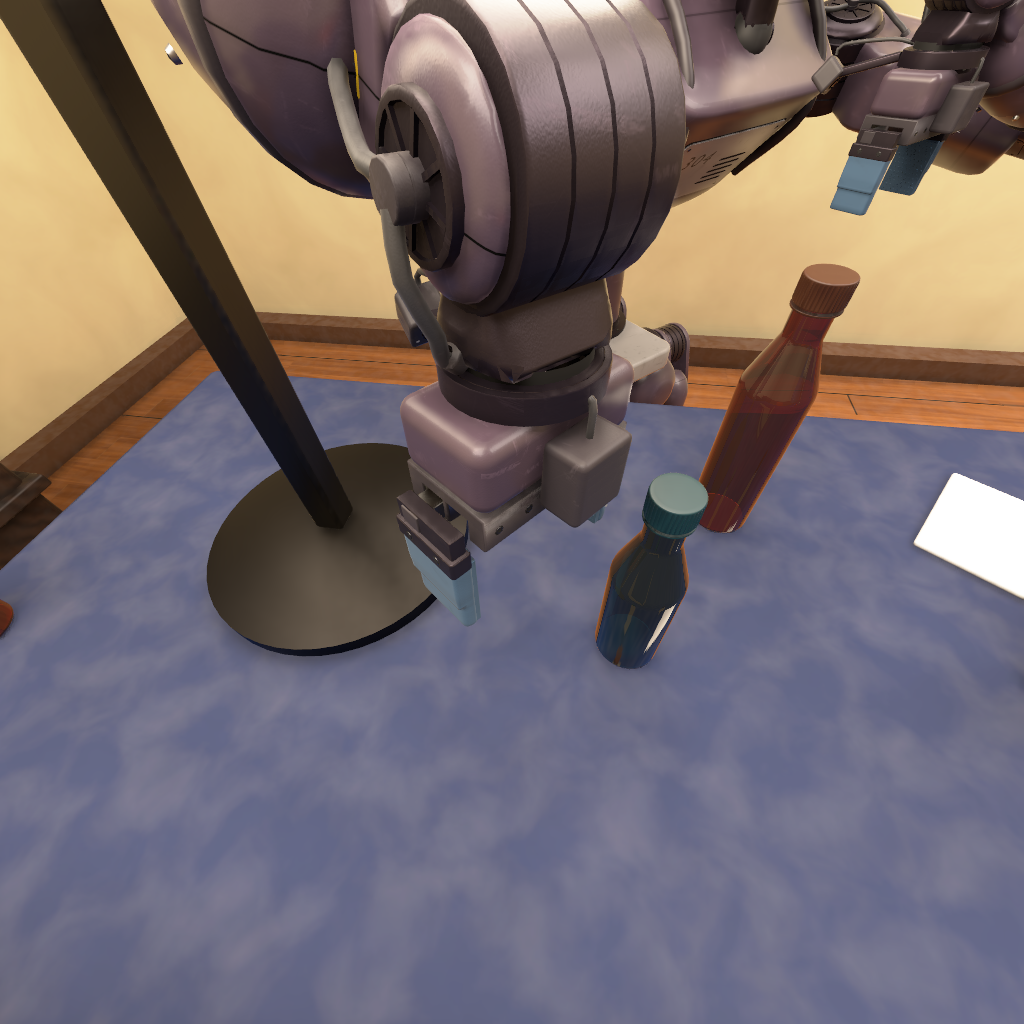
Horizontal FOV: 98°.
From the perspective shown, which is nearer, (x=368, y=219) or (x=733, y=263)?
(x=733, y=263)

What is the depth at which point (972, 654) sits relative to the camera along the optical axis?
0.363m

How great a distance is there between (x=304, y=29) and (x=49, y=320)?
2446 millimetres

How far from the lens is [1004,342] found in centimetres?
177.1

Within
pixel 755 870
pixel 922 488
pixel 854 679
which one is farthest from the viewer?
pixel 922 488

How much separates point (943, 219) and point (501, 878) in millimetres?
2288

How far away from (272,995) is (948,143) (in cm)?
112.1

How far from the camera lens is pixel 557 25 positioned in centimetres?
9.8

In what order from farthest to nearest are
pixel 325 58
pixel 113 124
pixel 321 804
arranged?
pixel 321 804, pixel 113 124, pixel 325 58

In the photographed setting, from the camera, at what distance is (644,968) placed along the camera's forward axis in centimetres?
25.8

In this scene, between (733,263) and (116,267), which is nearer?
(733,263)

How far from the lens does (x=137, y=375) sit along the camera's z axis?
1942 mm

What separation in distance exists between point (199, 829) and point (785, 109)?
3.265 ft

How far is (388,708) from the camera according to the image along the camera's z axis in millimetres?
357

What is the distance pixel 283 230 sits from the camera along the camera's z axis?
6.457 ft

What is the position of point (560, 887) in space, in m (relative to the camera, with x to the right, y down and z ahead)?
(0.031, 0.238, 0.282)

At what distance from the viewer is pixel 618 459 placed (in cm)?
17.9

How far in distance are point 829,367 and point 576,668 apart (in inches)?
80.74

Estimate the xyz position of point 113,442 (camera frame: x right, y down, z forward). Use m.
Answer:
(-1.593, -0.278, 1.780)

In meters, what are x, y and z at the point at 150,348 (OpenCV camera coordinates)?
(-1.678, -0.759, 2.066)

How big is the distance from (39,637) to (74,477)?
1.744m

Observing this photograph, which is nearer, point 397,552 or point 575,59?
point 575,59

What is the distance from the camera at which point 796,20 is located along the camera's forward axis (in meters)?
0.566
